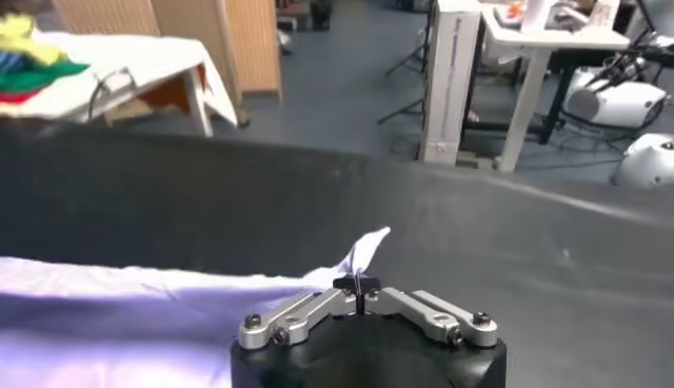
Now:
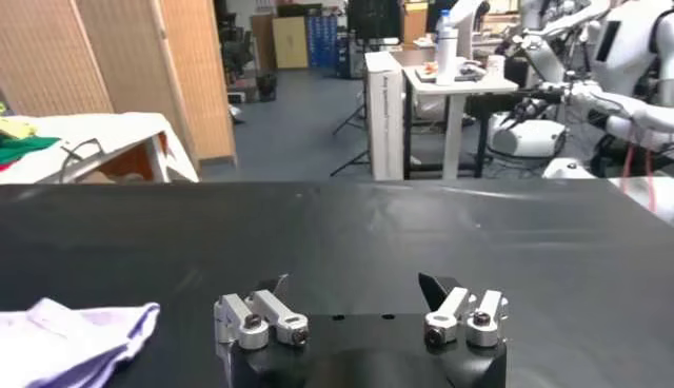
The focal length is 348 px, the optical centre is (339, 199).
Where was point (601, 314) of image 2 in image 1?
out of view
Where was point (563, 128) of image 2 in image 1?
[663, 94]
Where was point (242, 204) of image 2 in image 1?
[269, 175]
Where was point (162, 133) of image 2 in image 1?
[201, 65]
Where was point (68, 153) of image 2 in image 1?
[98, 83]
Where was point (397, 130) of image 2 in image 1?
[462, 85]
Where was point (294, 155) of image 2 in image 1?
[342, 95]
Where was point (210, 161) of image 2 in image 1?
[254, 94]
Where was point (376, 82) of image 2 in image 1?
[447, 25]
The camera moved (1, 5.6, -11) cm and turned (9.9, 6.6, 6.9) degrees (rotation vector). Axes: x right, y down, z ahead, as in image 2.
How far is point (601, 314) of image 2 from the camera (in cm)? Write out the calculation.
Match in image 1: out of view, so can't triangulate
Depth by eye ≈ 33.7 cm
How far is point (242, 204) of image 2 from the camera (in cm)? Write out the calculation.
Match in image 1: (269, 175)
Lens distortion: small
With the camera's turn undone = (269, 175) rotated by (-9.9, -6.6, -6.9) degrees = (227, 247)
Shift in y = 247 − 204 = 43 px
Pixels from centre = 247 − 199 = 48 px
Depth = (focal length × move down − pixels from centre × move ahead) ÷ shift = (348 × 5.6 − 48 × (-11)) ÷ 43 = (1948.8 − (-528)) ÷ 43 = 2476.8 ÷ 43 = 57.6 cm
